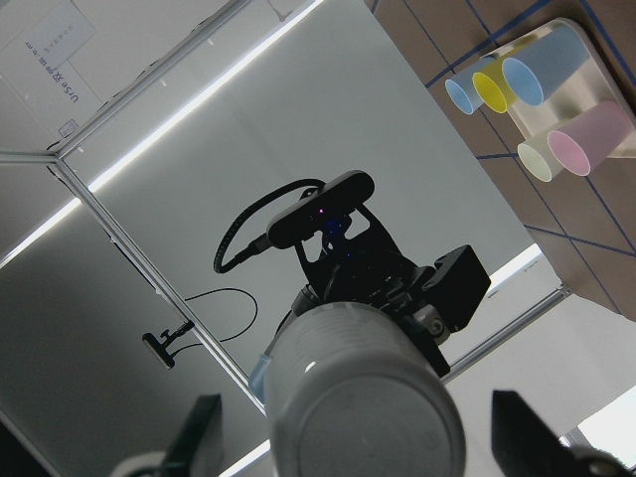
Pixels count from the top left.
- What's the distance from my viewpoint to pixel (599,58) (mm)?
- Roughly 577 millimetres from the viewpoint.
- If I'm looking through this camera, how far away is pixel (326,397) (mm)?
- It's roughly 173 millimetres from the lens.
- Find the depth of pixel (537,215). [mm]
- The depth is 1155 millimetres.
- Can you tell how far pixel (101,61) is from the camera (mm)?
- 2469 millimetres, roughly.
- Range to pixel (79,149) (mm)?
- 1358 millimetres or so.
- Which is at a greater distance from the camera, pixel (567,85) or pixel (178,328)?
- Pixel (178,328) is more distant.
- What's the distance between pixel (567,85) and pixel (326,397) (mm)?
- ~689 millimetres
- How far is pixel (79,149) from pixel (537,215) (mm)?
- ~1285 millimetres
